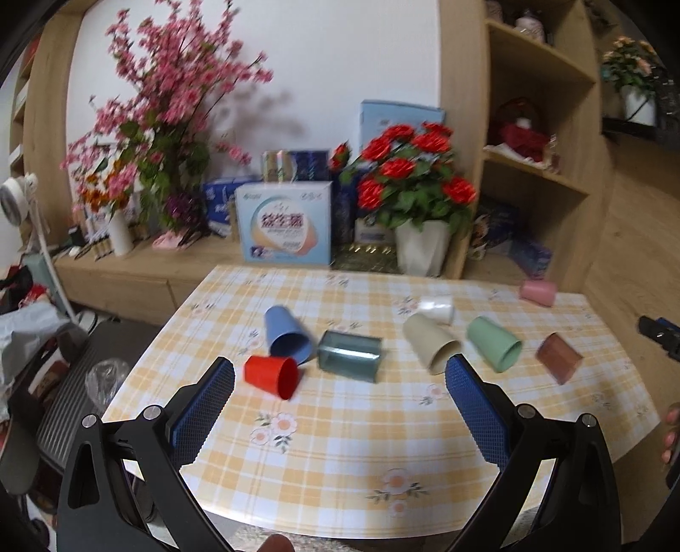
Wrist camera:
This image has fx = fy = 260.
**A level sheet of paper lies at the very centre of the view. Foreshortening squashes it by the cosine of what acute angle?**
Around 60 deg.

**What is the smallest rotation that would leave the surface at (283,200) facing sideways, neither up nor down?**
Around 3 deg.

